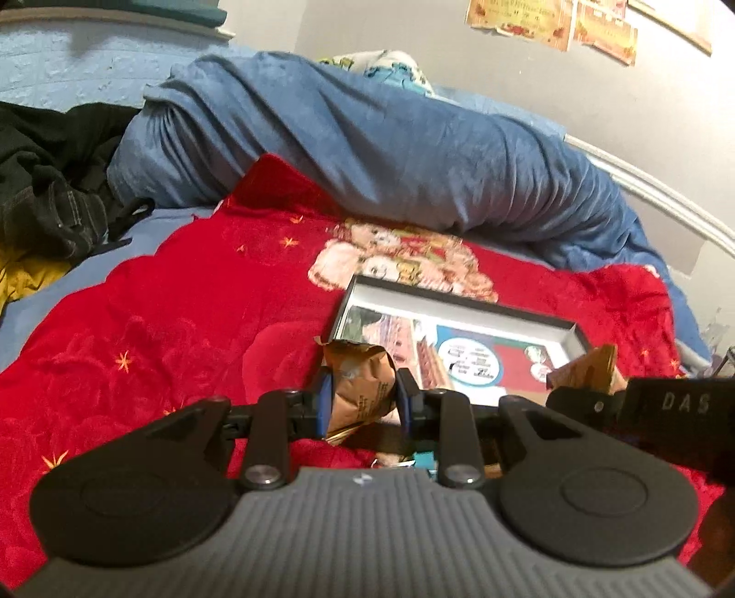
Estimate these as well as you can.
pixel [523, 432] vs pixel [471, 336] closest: pixel [523, 432]
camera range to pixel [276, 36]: 1021mm
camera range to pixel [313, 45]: 1119mm
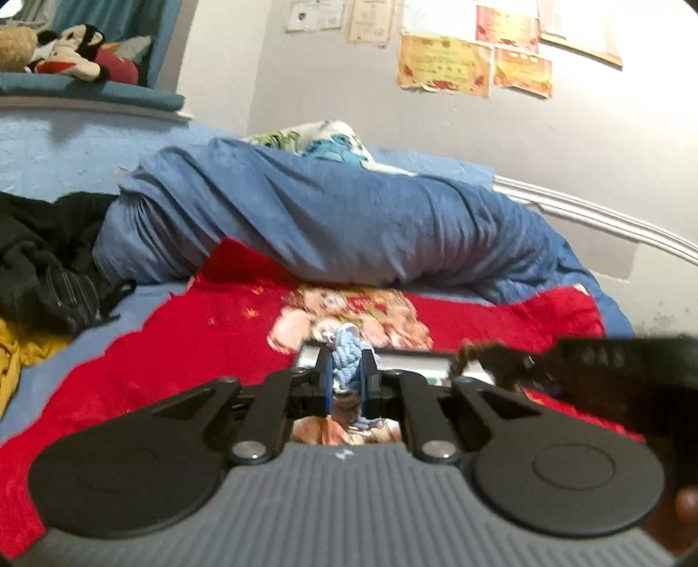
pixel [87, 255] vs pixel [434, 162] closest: pixel [87, 255]
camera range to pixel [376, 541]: 37mm
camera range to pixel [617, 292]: 1021mm
